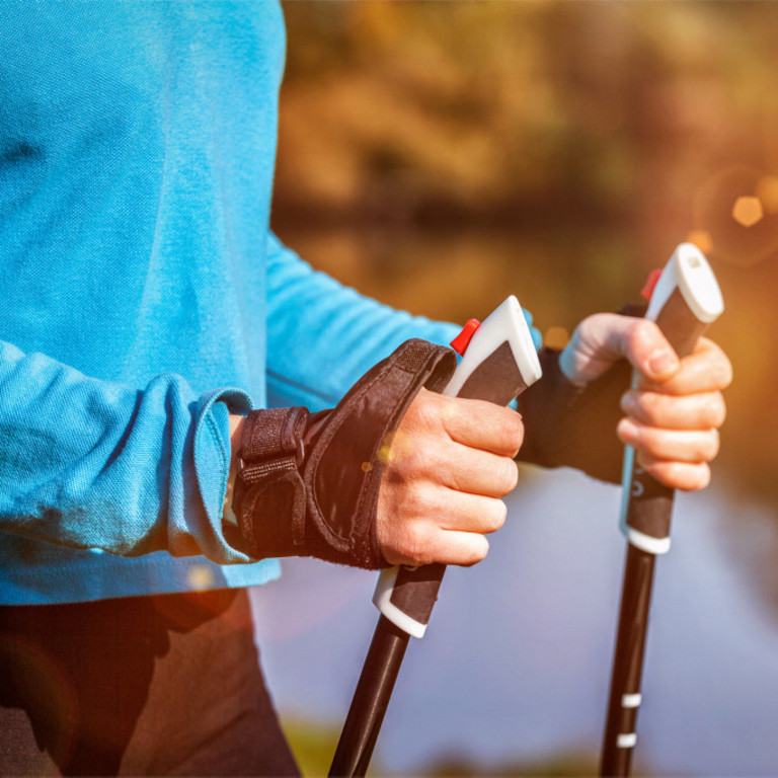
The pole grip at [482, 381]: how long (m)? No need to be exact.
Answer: 0.17
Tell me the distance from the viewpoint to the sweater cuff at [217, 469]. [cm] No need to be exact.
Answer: 52
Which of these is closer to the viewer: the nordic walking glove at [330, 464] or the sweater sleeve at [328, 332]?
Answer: nordic walking glove
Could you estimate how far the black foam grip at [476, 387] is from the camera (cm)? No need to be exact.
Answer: 55
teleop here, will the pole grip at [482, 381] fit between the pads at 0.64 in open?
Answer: no
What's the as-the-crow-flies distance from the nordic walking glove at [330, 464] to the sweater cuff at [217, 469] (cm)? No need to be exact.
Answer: 5
